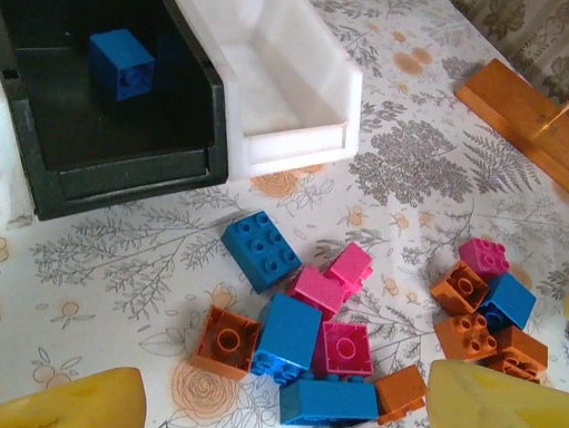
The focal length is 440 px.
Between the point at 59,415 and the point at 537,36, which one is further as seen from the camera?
the point at 537,36

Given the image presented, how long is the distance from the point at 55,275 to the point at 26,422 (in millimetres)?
204

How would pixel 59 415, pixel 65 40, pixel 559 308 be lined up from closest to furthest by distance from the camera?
pixel 59 415 → pixel 65 40 → pixel 559 308

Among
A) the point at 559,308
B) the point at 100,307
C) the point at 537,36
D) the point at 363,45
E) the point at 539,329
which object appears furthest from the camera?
the point at 537,36

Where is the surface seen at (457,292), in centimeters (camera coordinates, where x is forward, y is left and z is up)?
(32.5, -13.0, -5.9)

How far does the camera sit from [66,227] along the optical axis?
270mm

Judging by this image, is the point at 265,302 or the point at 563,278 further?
the point at 563,278

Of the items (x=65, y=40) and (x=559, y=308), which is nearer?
(x=65, y=40)

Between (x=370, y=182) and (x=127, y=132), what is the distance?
0.209 meters

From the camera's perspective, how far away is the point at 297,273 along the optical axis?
31.1cm

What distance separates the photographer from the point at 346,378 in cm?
26.1

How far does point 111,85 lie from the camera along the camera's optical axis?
1.084 ft

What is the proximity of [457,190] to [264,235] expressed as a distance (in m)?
0.233

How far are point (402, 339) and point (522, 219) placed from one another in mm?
224

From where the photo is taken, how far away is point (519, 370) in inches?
12.02

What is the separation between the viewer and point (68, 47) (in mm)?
348

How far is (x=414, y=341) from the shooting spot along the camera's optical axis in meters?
0.315

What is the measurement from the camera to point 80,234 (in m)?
0.271

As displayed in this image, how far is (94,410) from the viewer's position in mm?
70

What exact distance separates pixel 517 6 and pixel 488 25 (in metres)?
0.049

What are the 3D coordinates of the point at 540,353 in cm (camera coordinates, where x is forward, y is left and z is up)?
(31.0, -18.5, -10.1)

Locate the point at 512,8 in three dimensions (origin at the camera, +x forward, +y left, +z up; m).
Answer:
(0.679, -0.353, 0.318)

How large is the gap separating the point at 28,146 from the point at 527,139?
0.506 metres
